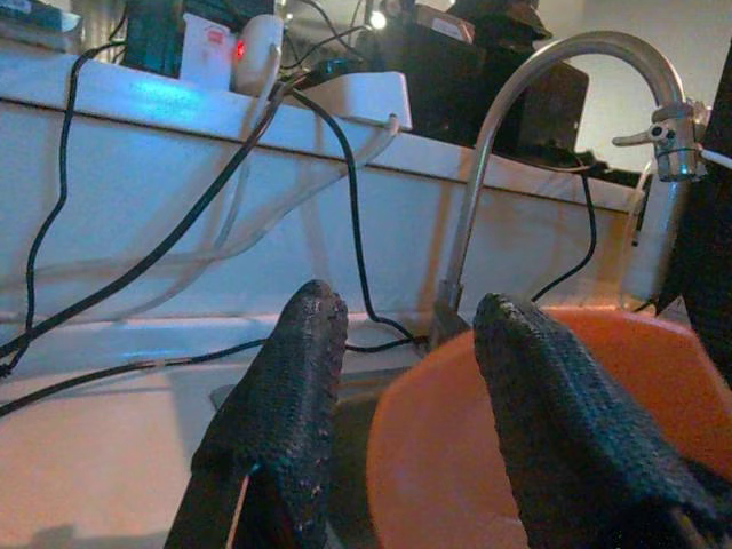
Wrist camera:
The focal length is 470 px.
Find the tap. Give the pixel, then the depth in centimetres. column 474, row 197, 48.0 centimeters
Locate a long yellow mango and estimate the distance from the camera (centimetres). I don't see a long yellow mango.
